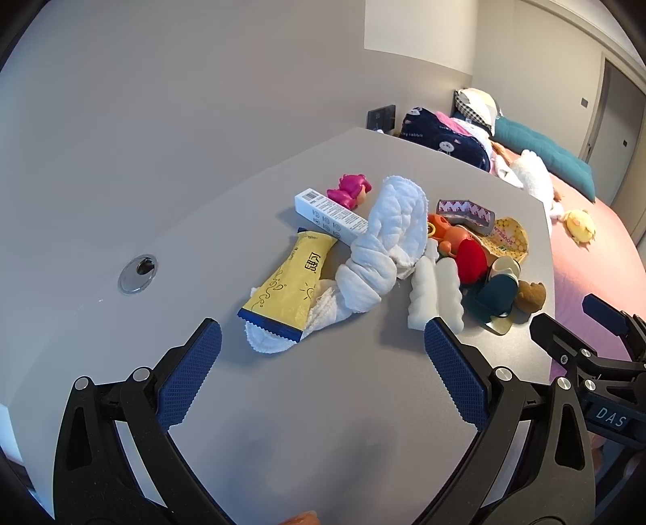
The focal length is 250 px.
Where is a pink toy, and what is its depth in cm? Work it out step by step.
Pixel: (353, 186)
Endpoints: (339, 179), (361, 203)
Size in pixels = √((361 - 339)² + (203 - 179)²) = 33 px
True size ≈ 4.2 cm
Distance from the camera = focal length × true size / size in pixels = 250 × 4.2 / 33 = 31.8 cm
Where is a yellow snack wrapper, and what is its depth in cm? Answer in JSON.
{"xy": [279, 307], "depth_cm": 17.4}
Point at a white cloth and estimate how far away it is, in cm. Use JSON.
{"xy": [384, 254], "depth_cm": 21.2}
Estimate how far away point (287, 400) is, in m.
0.17
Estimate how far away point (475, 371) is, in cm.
6.7
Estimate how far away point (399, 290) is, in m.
0.24
